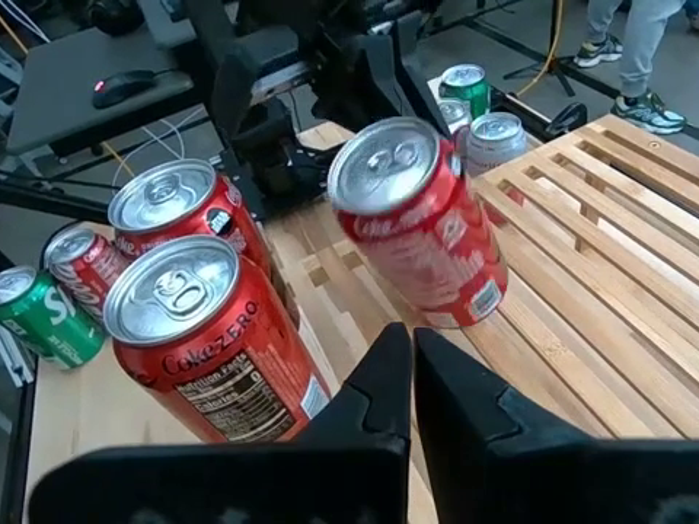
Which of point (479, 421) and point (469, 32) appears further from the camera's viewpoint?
point (469, 32)

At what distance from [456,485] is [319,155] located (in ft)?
2.27

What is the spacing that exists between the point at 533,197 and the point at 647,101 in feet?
6.55

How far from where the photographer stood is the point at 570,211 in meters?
0.34

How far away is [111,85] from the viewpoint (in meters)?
0.93

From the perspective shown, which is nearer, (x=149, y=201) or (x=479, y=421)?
(x=479, y=421)

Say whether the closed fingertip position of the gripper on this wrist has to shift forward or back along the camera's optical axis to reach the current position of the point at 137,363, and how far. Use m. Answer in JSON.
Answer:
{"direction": "forward", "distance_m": 0.067}

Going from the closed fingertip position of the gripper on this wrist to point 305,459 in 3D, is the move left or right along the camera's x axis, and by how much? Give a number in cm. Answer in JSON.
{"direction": "left", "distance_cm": 2.0}

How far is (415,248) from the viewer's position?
231mm

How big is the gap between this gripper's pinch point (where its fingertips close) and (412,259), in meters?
0.13

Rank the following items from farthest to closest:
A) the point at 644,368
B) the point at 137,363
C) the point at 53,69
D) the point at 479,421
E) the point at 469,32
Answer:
1. the point at 469,32
2. the point at 53,69
3. the point at 644,368
4. the point at 137,363
5. the point at 479,421

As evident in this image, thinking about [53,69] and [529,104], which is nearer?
[53,69]

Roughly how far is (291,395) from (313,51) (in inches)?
8.08

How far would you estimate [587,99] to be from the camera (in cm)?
211.7

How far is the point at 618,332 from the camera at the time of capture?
0.27 meters

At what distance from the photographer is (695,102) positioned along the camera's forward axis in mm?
1959

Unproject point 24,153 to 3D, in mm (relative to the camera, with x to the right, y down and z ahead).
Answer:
(-592, -198, 885)

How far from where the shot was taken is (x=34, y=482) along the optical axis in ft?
1.54

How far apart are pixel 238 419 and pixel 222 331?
48 mm

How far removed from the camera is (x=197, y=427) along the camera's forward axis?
20.2 cm

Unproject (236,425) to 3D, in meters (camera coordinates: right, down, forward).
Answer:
(-0.048, 0.070, 0.203)

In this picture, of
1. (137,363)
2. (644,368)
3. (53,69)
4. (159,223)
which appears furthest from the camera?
(53,69)

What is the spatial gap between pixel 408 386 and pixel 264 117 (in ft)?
1.90

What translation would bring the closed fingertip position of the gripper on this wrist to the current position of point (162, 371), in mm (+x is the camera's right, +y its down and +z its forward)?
(-84, 21, 65)

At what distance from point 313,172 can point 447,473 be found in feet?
2.09

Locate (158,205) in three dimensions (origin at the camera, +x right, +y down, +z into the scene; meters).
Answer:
(-0.089, -0.026, 0.224)

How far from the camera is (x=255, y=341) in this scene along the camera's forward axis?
18.6cm
